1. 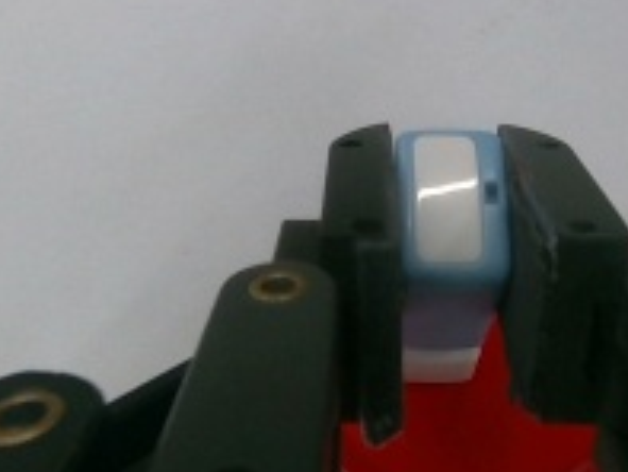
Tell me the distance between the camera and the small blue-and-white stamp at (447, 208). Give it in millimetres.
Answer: Approx. 98 millimetres.
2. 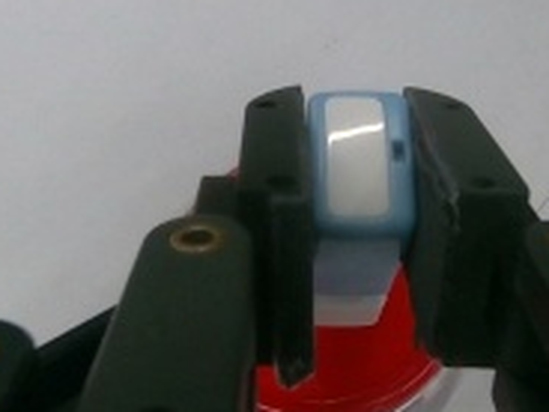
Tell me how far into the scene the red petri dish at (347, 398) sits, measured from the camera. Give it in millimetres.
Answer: Approx. 148 millimetres.
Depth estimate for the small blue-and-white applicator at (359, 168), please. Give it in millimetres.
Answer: Approx. 100 millimetres.
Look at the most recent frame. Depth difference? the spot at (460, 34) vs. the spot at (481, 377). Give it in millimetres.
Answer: Approx. 54 millimetres.
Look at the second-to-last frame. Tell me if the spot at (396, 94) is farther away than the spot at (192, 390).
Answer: Yes.
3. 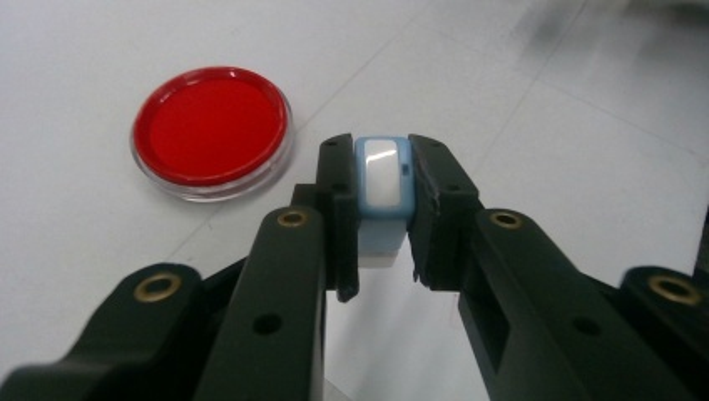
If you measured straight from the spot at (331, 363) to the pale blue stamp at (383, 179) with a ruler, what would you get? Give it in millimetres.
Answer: Approx. 85 millimetres.
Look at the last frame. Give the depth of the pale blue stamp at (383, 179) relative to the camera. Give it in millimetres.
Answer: Approx. 101 millimetres.
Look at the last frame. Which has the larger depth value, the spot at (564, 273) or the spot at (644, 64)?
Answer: The spot at (644, 64).
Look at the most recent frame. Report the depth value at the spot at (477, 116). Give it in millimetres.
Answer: Approx. 211 millimetres.
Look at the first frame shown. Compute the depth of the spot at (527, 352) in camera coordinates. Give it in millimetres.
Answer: Approx. 87 millimetres.
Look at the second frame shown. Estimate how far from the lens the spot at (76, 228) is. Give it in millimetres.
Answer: Approx. 192 millimetres.
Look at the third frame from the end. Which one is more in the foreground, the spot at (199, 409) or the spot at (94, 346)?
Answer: The spot at (199, 409).
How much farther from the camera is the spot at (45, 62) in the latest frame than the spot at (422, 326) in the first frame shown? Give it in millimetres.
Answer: 111 millimetres.
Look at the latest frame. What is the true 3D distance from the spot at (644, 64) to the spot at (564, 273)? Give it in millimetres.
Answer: Approx. 258 millimetres.
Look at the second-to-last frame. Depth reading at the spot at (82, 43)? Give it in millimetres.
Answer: Approx. 226 millimetres.
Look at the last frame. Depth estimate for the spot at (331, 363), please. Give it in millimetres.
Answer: Approx. 144 millimetres.
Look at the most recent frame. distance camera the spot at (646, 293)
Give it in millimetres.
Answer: Approx. 61 millimetres.
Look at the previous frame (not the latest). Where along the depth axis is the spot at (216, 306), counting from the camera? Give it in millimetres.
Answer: Approx. 68 millimetres.
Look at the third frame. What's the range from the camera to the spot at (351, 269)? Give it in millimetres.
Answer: Approx. 90 millimetres.
